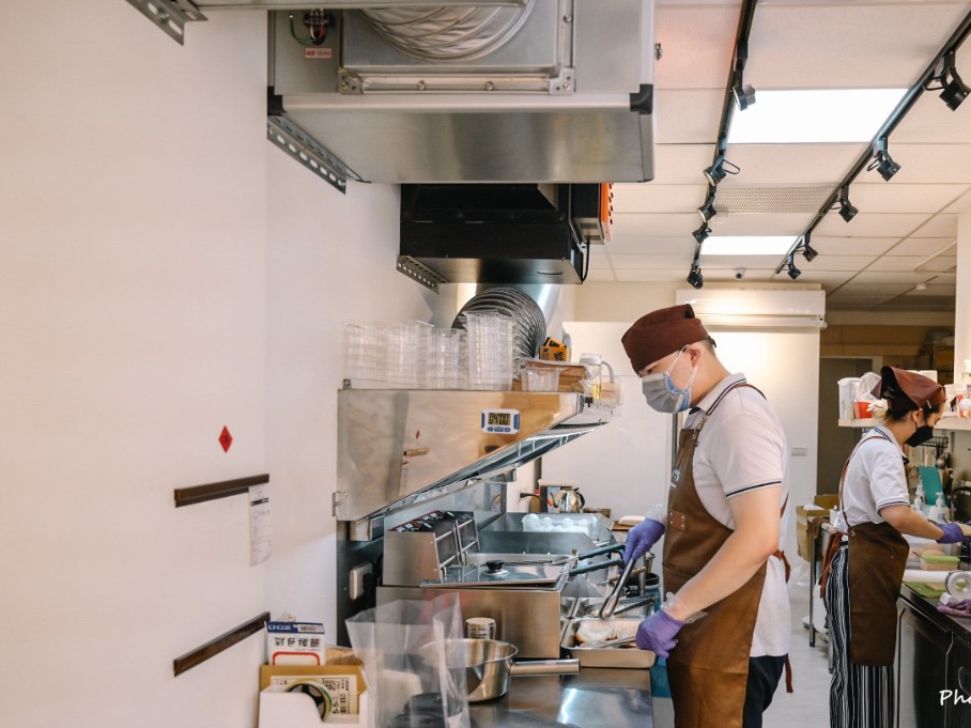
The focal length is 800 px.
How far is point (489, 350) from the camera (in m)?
2.242
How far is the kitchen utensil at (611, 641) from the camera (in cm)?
232.8
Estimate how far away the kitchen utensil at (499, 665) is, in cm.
207.4
